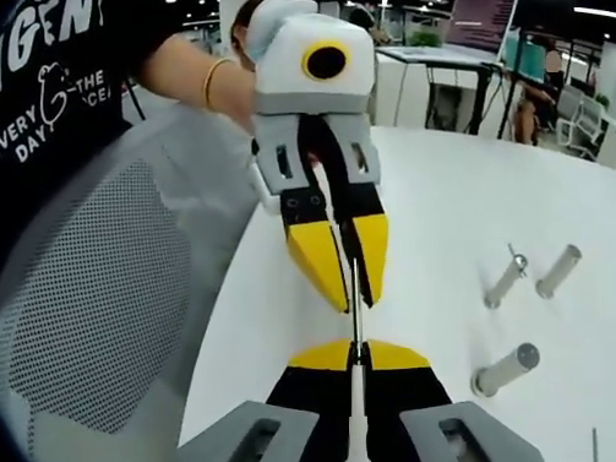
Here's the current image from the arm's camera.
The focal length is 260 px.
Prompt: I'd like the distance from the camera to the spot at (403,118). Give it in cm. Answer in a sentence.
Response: From the lens, the spot at (403,118) is about 173.4cm away.

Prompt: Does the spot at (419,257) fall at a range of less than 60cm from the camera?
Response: Yes.

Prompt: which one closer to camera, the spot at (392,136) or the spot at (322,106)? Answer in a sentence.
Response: Of the spot at (392,136) and the spot at (322,106), the camera is closer to the spot at (322,106).

